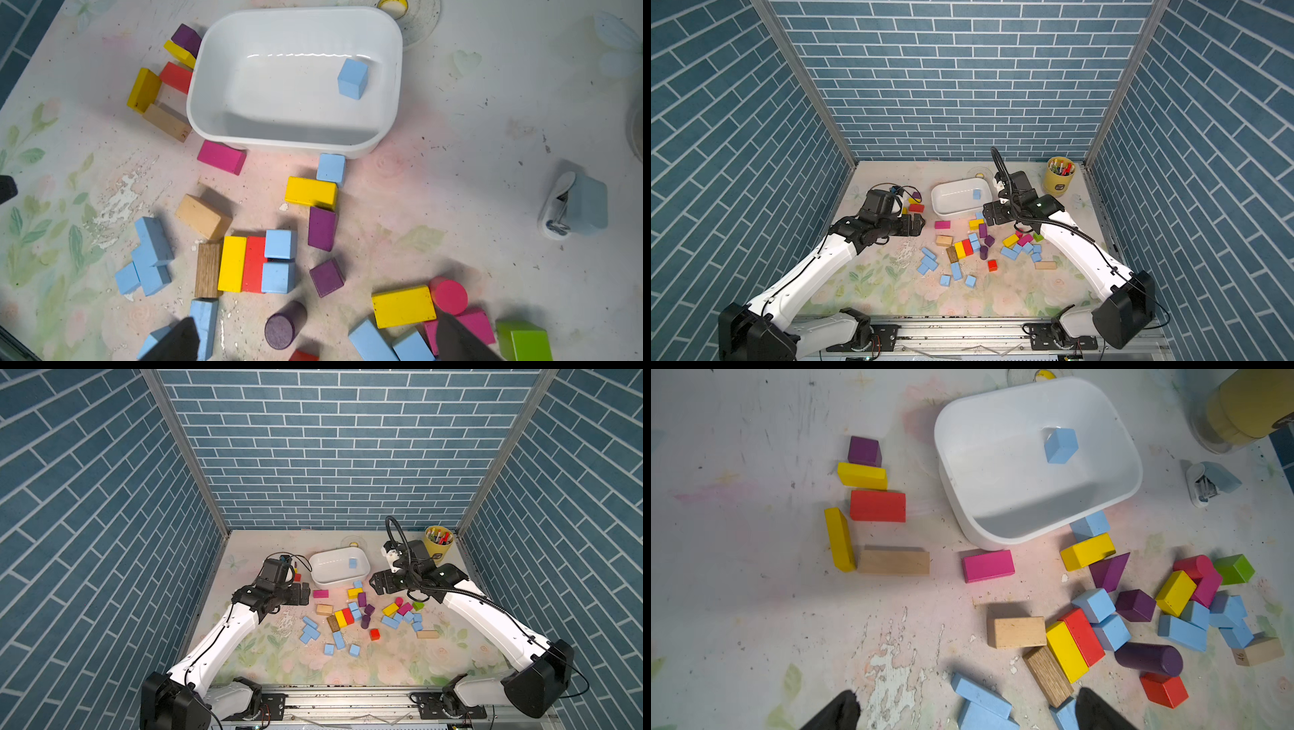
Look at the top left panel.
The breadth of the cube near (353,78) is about 3.6 centimeters.
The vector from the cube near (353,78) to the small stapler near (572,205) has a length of 25.1 centimeters.
